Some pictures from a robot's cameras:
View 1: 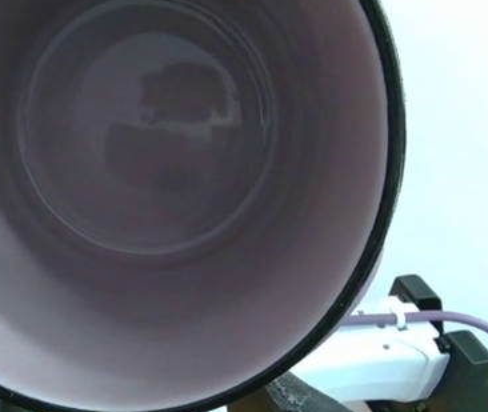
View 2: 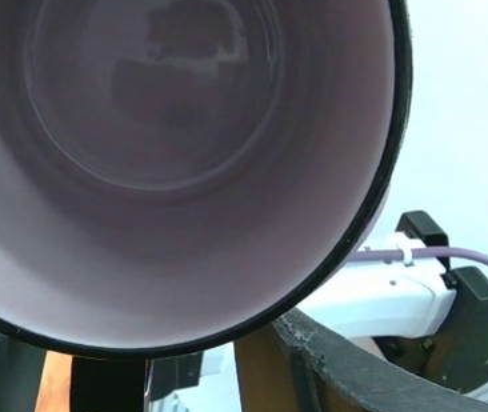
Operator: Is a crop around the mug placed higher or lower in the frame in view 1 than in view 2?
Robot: lower
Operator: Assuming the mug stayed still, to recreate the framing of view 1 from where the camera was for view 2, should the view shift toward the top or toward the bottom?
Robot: toward the top
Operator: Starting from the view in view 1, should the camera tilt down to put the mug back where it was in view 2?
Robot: yes
